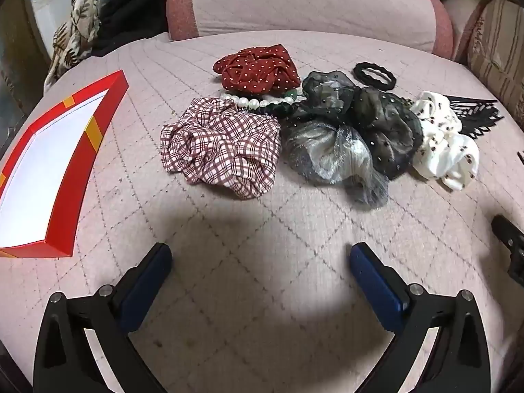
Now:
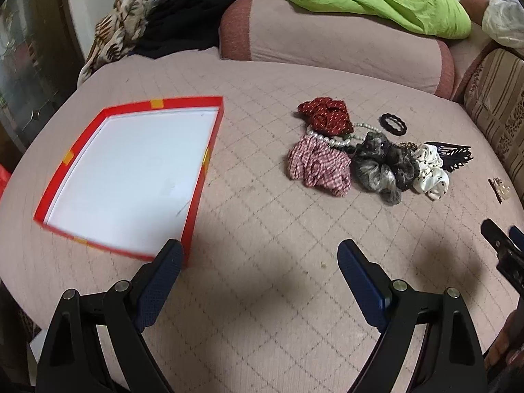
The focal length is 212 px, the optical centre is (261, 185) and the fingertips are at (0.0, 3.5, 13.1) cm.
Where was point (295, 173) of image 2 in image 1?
[170, 160]
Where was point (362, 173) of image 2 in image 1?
[292, 147]
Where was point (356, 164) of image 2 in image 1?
[288, 133]
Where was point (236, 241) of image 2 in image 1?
[84, 272]
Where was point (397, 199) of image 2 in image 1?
[378, 196]
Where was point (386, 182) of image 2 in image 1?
[352, 162]
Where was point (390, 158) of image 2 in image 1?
[361, 116]
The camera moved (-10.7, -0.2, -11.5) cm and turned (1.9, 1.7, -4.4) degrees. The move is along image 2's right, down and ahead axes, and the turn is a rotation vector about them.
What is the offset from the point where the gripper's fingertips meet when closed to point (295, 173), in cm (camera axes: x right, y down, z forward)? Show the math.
Match in image 1: (170, 160)
Lens distortion: small
Corrected for the turn = (170, 160) rotated by (-1.9, -1.7, 4.4) degrees = (165, 160)
Shift in x = 165 − 295 = -130 px
Pixels from centre = 165 − 261 = -96 px
Depth = (focal length × move right − pixels from centre × move ahead) ÷ shift = (212 × (-10.7) − (-96) × (-11.5)) ÷ (-130) = (-2268.4 − 1104) ÷ (-130) = -3372.4 ÷ (-130) = 25.9 cm
Right of the camera = (x − centre x) × depth ÷ focal length = (295 − 261) × 25.9 ÷ 212 = 4.2 cm
Down from the camera = (y − centre y) × depth ÷ focal length = (173 − 185) × 25.9 ÷ 212 = -1.5 cm
Offset = (right, down, depth) − fingertips = (4.2, -1.5, 25.9) − (0.0, 3.5, 13.1) = (4.2, -5.0, 12.8) cm
Would the fingertips close on that exact spot? no
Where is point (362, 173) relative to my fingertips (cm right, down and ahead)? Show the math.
Match in image 1: (292, 147)
Lens distortion: too large to triangulate
Depth by eye ≈ 24.4 cm
Right of the camera ≈ 12.6 cm
Down from the camera ≈ -1.5 cm
Offset = (right, down, depth) − fingertips = (12.6, -1.5, 24.4) − (0.0, 3.5, 13.1) = (12.6, -5.0, 11.3) cm
Would the fingertips close on that exact spot? no
